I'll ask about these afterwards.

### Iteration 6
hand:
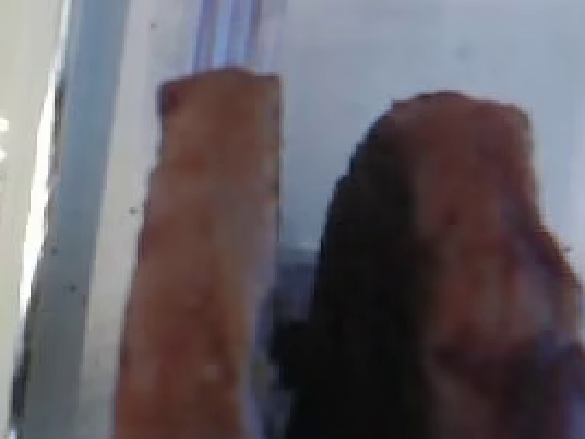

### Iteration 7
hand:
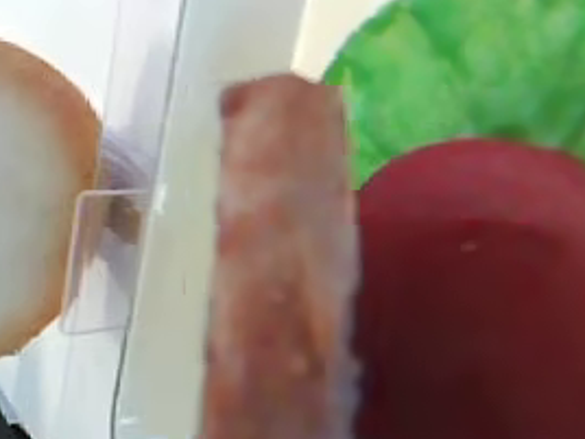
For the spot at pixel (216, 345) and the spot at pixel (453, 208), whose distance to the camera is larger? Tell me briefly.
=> The spot at pixel (453, 208) is farther.
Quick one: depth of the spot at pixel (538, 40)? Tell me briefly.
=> 15.3 cm from the camera.
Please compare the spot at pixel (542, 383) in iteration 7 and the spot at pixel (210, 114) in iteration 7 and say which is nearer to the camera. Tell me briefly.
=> The spot at pixel (542, 383) in iteration 7, it seems.
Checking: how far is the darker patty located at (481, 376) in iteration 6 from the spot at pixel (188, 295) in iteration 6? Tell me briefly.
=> About 2.9 cm.
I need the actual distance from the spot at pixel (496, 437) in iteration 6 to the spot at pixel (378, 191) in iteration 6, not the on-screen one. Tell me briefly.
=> That's roughly 4.4 cm.
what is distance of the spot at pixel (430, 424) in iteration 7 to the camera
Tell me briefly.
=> 15.8 cm or so.
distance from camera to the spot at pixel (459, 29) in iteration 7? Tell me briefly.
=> Estimated at 16.5 cm.
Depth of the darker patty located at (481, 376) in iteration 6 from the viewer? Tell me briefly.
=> That's 10.2 cm.
